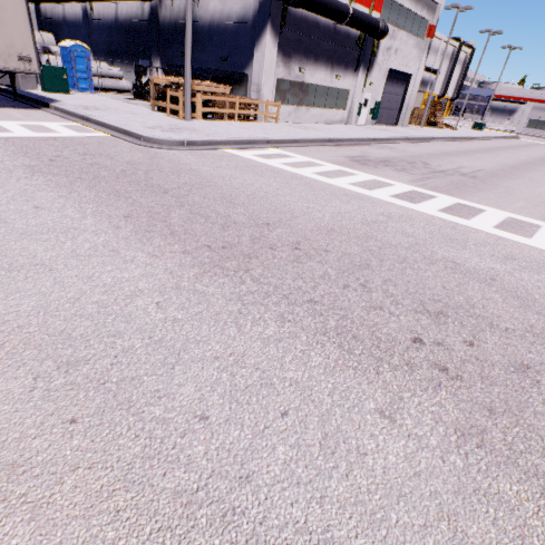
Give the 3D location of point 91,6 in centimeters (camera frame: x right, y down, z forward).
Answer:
(-1577, -2298, 3294)

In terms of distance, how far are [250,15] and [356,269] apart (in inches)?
891

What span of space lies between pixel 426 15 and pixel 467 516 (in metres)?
42.1

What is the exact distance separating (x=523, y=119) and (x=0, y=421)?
86338mm

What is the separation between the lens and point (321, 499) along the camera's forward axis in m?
2.28

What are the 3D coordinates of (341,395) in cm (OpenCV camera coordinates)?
(63, 113, 318)

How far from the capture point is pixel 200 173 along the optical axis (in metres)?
10.1

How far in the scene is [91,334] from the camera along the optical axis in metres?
3.46

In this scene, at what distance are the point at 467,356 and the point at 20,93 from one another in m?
24.2

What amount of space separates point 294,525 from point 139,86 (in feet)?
97.3

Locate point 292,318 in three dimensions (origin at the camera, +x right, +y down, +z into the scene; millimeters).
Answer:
(234, 558, 4212)

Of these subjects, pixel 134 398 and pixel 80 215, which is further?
pixel 80 215

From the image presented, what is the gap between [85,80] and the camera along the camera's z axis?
2660 centimetres

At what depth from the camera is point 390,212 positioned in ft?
29.7

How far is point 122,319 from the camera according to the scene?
3.75m

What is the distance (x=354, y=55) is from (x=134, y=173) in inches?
1023

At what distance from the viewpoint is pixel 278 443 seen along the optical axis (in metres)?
2.63

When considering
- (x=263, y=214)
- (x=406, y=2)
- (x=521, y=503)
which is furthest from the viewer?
(x=406, y=2)

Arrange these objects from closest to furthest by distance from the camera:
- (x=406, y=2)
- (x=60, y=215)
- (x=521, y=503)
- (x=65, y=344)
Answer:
(x=521, y=503) < (x=65, y=344) < (x=60, y=215) < (x=406, y=2)

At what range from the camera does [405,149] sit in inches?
860

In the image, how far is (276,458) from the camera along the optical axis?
2.51 meters

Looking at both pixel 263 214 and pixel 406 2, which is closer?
pixel 263 214

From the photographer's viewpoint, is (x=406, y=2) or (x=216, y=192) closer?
(x=216, y=192)
